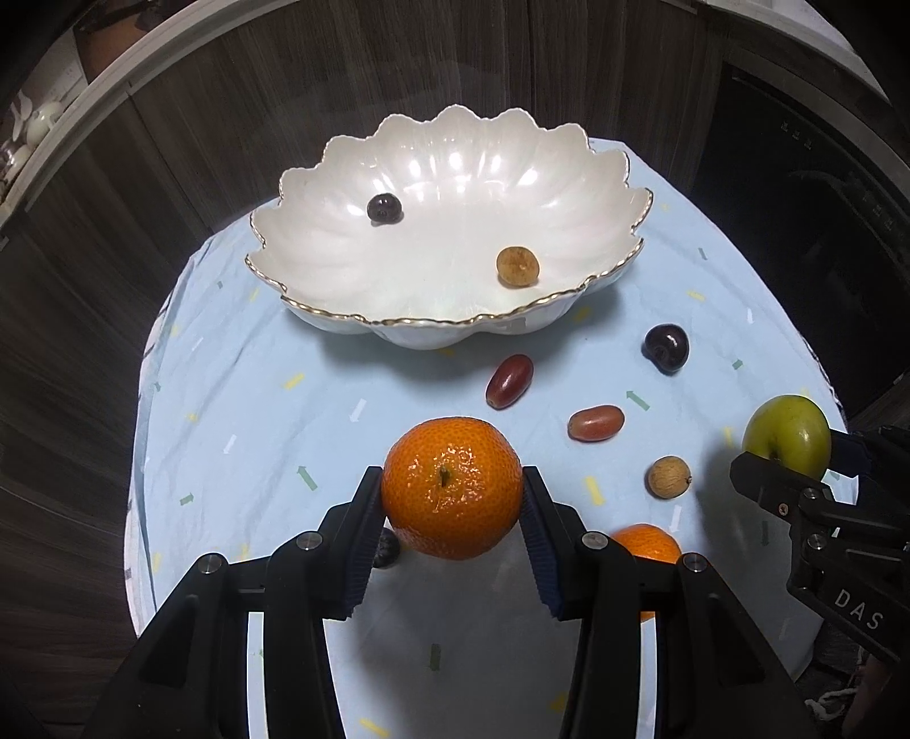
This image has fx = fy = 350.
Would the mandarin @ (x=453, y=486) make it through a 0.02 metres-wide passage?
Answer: Nope.
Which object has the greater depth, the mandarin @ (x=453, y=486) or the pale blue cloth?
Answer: The pale blue cloth lies farther out.
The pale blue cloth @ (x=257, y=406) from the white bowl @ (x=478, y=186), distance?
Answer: 0.27 metres
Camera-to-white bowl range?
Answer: Around 0.29 metres.
